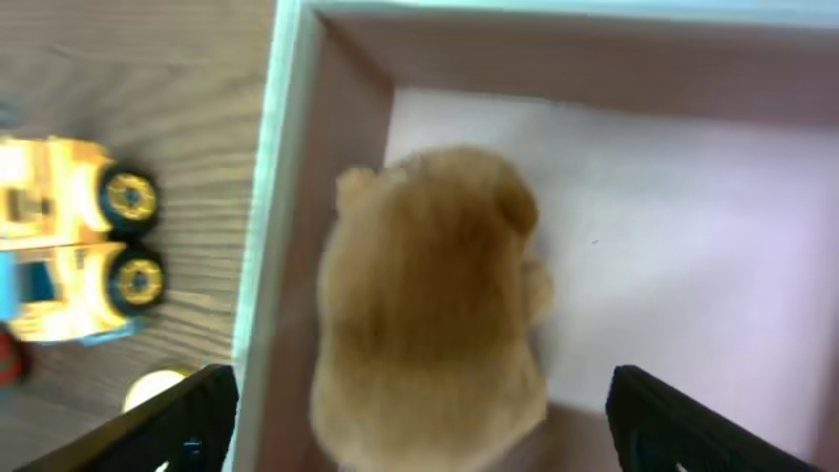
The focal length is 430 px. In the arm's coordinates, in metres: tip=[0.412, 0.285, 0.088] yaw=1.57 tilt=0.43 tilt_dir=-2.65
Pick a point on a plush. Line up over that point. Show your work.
Plush: pixel (439, 302)
Going straight down, the gripper lands at: (435, 351)
Gap right in the picture: about 0.001 m
Gap up in the picture: about 0.014 m
Picture right, in the arm's axes = (cos(yaw), sin(yaw)) = (cos(1.57), sin(1.57)) = (0.001, 1.000)
Picture up, in the arm's axes = (-sin(yaw), cos(yaw)) = (-1.000, 0.001)
Move = gap right * picture right + gap up * picture up = 0.001 * (0.001, 1.000) + 0.014 * (-1.000, 0.001) = (-0.014, 0.001) m
New position = tip + move = (0.412, 0.285) + (-0.014, 0.001) = (0.398, 0.286) m
Distance to move = sqrt((-0.014)^2 + 0.001^2) = 0.014 m
Already lined up (within 0.02 m)? 0.014 < 0.02, so yes
